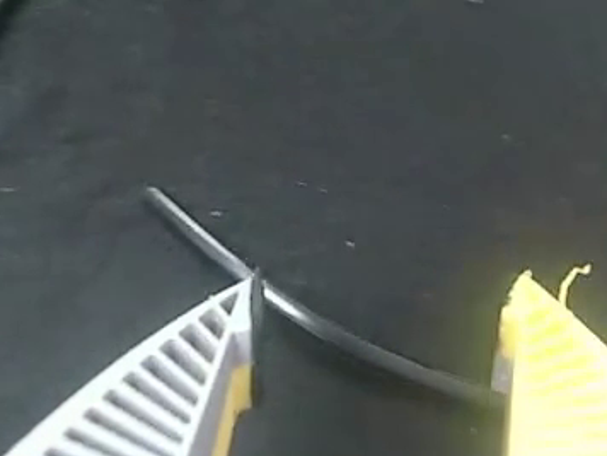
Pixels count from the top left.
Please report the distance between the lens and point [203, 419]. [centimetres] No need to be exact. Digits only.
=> 10
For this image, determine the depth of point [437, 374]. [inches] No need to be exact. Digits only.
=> 8
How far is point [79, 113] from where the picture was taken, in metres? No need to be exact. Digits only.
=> 0.20
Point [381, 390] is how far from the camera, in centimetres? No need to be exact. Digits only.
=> 19
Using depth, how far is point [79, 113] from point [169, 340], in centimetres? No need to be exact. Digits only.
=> 11
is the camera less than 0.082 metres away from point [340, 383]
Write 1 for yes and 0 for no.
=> 0
